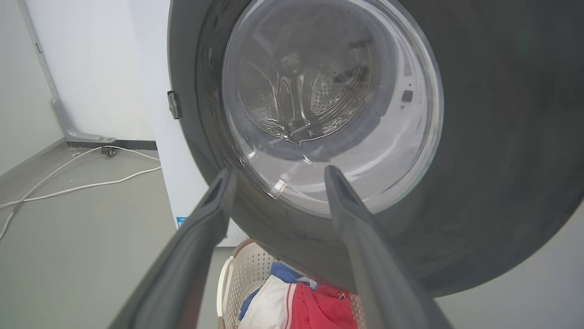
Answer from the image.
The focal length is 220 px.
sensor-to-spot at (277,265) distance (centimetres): 53.1
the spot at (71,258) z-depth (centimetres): 59.4
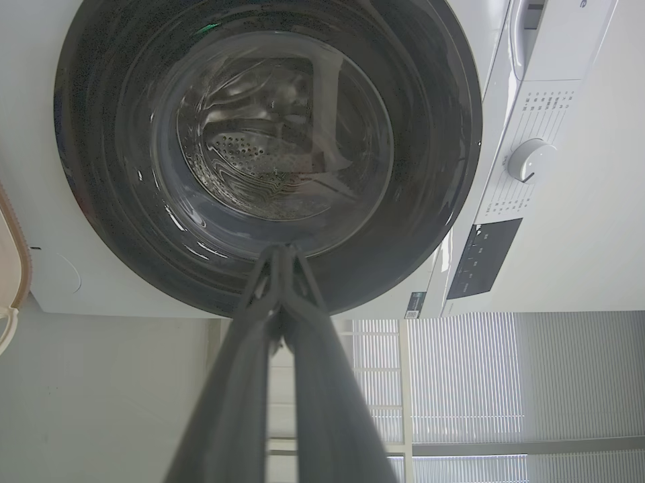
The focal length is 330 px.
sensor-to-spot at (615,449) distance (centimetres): 159.9
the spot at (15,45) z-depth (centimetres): 32.3
